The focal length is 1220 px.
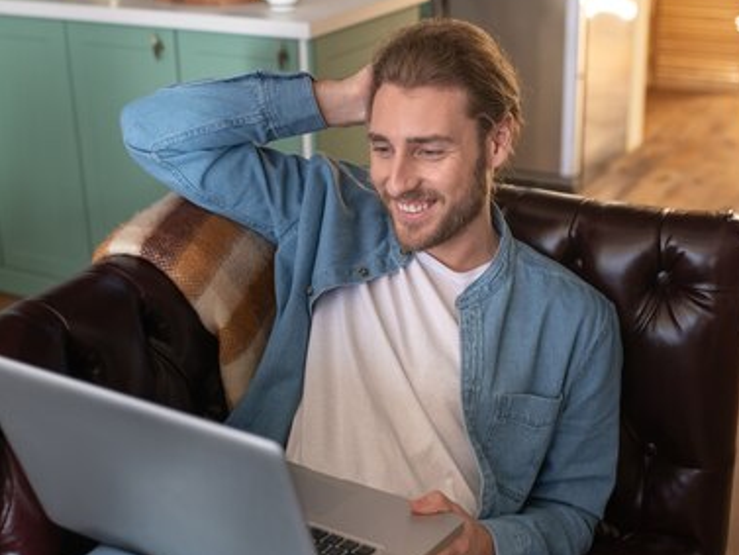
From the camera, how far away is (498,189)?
189 cm

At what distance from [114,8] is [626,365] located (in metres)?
2.01

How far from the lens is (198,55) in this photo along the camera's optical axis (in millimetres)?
3195

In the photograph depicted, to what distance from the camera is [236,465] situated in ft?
3.51

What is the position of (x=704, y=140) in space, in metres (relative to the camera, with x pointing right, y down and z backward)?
(1.45, -0.59, -5.24)

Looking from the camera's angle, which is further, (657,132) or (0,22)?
(657,132)

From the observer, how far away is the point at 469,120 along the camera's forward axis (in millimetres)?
1591

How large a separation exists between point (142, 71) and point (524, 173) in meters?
1.86

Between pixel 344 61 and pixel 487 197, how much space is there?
165cm

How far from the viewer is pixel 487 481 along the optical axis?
5.20 ft

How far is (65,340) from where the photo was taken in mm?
1574

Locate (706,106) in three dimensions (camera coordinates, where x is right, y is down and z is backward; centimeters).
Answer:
(161, -82, -578)

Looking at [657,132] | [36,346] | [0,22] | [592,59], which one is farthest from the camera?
[657,132]

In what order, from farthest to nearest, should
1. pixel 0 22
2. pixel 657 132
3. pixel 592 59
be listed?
1. pixel 657 132
2. pixel 592 59
3. pixel 0 22

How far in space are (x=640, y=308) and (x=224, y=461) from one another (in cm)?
87

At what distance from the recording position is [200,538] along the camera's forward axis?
1232 mm

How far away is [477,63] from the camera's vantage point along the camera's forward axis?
5.24ft

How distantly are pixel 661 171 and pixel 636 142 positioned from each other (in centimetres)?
39

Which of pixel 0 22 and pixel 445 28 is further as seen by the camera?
pixel 0 22

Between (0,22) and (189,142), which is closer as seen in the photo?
(189,142)

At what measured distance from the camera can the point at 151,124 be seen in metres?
1.80

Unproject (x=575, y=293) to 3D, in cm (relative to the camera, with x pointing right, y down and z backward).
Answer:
(28, 2, -165)

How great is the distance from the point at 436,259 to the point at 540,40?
295cm
